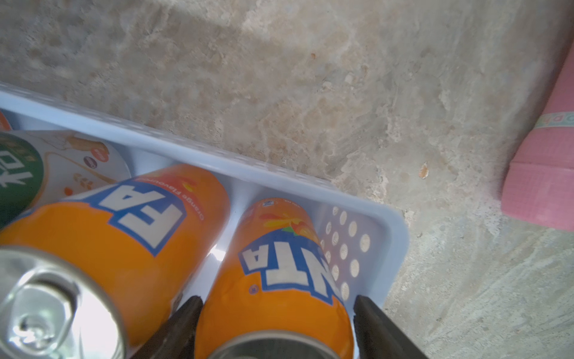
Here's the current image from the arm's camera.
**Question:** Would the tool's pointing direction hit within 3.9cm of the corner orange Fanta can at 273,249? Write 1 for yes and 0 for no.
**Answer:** 1

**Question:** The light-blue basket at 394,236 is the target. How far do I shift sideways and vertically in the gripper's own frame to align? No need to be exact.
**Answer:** Shift 0.05m to the right and 0.03m up.

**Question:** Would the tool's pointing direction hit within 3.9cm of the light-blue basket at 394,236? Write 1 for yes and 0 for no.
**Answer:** 0

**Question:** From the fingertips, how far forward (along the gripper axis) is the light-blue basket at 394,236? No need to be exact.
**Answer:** 0.01m from the fingertips.

